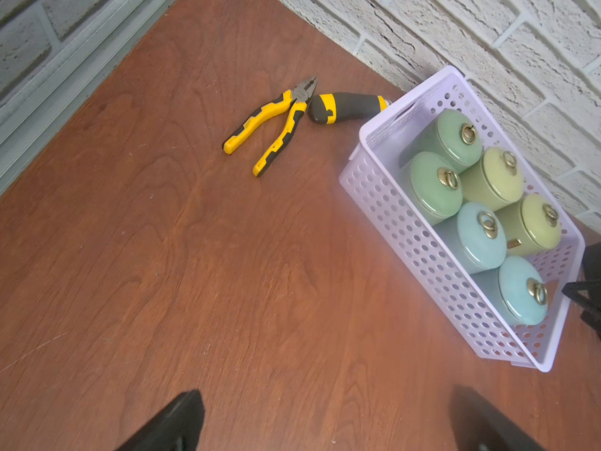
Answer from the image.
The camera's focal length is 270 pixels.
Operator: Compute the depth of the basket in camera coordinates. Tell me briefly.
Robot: The camera is 31.7 cm from the basket.
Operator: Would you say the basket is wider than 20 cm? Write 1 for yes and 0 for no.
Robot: 1
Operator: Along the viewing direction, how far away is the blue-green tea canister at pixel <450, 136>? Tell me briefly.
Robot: 35.3 cm from the camera.
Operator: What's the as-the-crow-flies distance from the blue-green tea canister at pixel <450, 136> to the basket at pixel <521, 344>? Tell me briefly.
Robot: About 25.6 cm, straight-line.
